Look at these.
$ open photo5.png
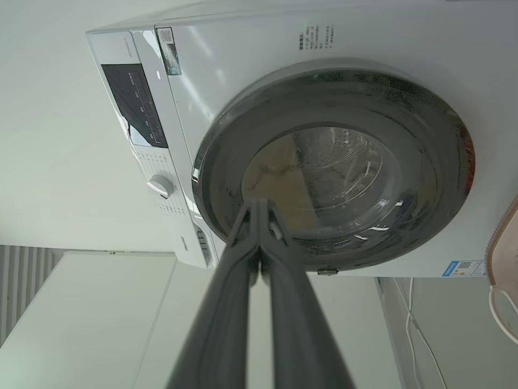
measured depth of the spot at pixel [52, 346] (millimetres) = 1249
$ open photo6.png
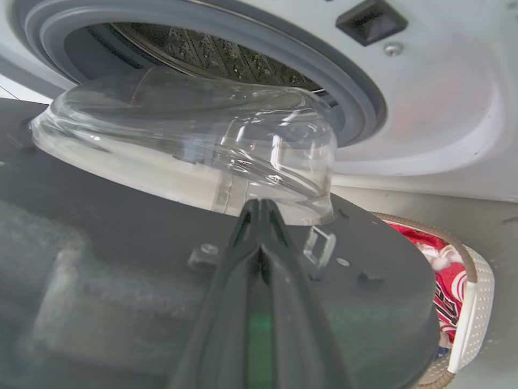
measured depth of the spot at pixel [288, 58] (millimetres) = 152
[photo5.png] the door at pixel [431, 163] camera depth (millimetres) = 416
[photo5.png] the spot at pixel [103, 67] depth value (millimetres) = 418
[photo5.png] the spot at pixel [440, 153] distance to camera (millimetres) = 400
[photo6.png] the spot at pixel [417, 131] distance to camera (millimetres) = 212
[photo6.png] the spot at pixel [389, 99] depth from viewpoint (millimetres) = 173
